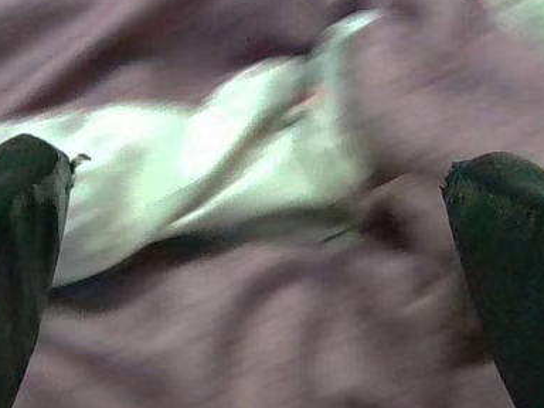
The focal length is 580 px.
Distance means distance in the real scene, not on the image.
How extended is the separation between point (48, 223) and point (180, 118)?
0.07m

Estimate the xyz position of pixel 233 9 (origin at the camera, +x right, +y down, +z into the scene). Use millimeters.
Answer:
(-13, -63, 181)

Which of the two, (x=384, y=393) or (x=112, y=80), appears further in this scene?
(x=112, y=80)

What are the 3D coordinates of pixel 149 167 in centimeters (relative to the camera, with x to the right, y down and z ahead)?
(-3.2, -0.9, 14.6)

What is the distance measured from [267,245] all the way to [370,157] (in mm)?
37

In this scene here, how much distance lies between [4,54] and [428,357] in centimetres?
12.5

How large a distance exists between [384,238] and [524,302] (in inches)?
2.46

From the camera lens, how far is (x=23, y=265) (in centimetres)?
7.5

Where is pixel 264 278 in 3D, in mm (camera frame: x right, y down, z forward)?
(-2, 19, 155)

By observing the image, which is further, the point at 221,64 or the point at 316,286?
the point at 221,64

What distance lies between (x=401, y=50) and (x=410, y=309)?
70mm

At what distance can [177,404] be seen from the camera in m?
0.13

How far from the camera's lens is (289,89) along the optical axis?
176 mm

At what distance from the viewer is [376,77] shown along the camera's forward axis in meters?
0.16

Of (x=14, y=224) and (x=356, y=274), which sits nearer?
(x=14, y=224)

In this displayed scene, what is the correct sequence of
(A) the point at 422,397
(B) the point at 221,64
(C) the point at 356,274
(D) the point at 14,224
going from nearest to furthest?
(D) the point at 14,224
(A) the point at 422,397
(C) the point at 356,274
(B) the point at 221,64

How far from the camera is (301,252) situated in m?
0.16

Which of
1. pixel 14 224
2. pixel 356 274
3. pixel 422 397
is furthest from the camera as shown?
pixel 356 274

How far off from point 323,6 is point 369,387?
127 millimetres

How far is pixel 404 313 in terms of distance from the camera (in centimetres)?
13.0

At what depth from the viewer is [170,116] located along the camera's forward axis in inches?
5.99

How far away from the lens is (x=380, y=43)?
0.536ft

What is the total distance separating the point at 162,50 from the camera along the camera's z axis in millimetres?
167
